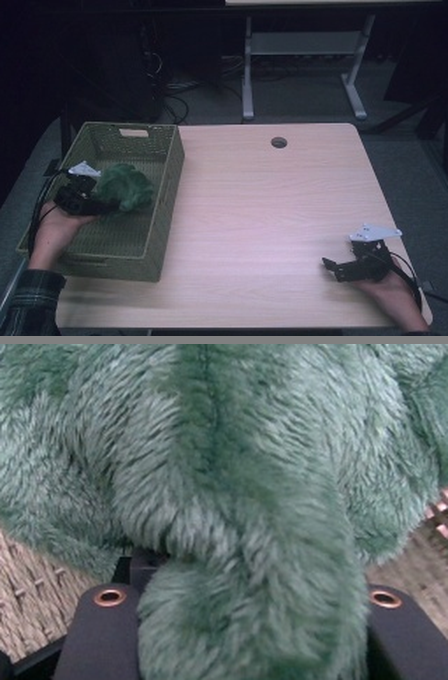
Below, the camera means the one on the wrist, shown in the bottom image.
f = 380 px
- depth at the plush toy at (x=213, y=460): 3.0 inches
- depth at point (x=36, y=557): 7.2 inches
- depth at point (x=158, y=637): 2.6 inches
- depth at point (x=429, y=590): 7.7 inches
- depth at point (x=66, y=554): 4.0 inches
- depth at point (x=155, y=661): 2.4 inches
